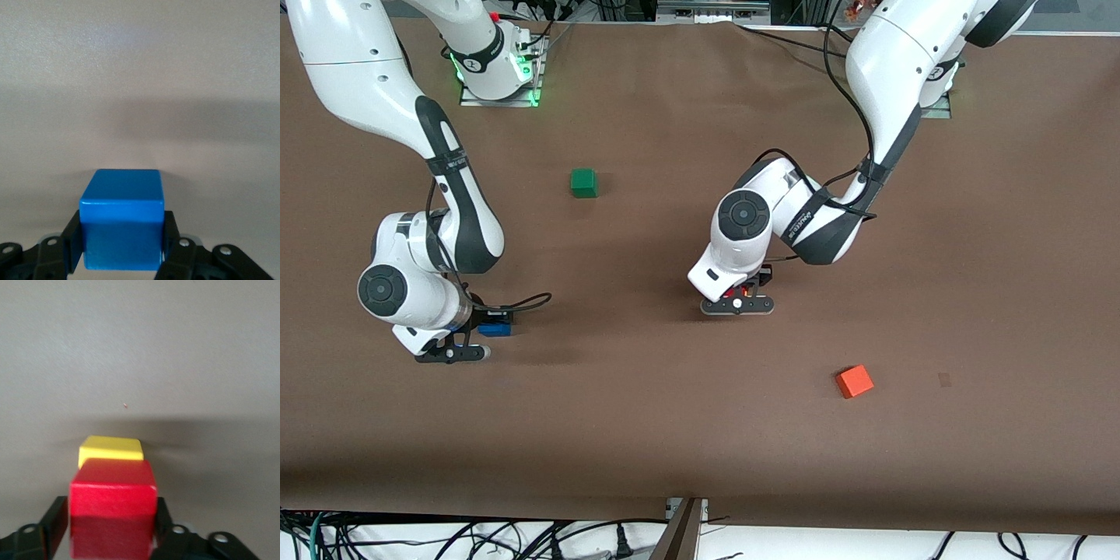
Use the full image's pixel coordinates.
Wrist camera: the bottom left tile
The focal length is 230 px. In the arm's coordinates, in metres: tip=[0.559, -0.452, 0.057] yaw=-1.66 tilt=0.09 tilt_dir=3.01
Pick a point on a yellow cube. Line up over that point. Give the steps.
Yellow cube: at (110, 449)
Going straight down, the gripper lands at: (110, 508)
Offset right in the picture ~ 0.002 m
Offset up in the picture ~ 0.039 m
Picture right, in the arm's axes = (cos(yaw), sin(yaw)) = (cos(-1.66), sin(-1.66)) = (-0.089, -0.996)
Picture up, in the arm's axes = (-sin(yaw), cos(yaw)) = (0.996, -0.089)
Move = offset right * picture right + offset up * picture up = 0.002 * (-0.089, -0.996) + 0.039 * (0.996, -0.089) = (0.039, -0.005) m
New position = tip + move = (0.559, -0.452) + (0.039, -0.005) = (0.598, -0.457) m
Distance to move = sqrt(0.039**2 + (-0.005)**2) = 0.039 m
Lined up to begin with (within 0.02 m)? 0.039 >= 0.02, so no
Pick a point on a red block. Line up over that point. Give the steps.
Red block: at (113, 505)
Going straight down, the gripper lands at: (110, 508)
Offset right in the picture ~ 0.005 m
Offset up in the picture ~ 0.021 m
Picture right, in the arm's axes = (cos(yaw), sin(yaw)) = (cos(-1.66), sin(-1.66)) = (-0.089, -0.996)
Picture up, in the arm's axes = (-sin(yaw), cos(yaw)) = (0.996, -0.089)
Move = offset right * picture right + offset up * picture up = 0.005 * (-0.089, -0.996) + 0.021 * (0.996, -0.089) = (0.020, -0.007) m
New position = tip + move = (0.559, -0.452) + (0.020, -0.007) = (0.579, -0.459) m
Distance to move = sqrt(0.020**2 + (-0.007)**2) = 0.021 m
Lined up to begin with (within 0.02 m)? 0.021 >= 0.02, so no
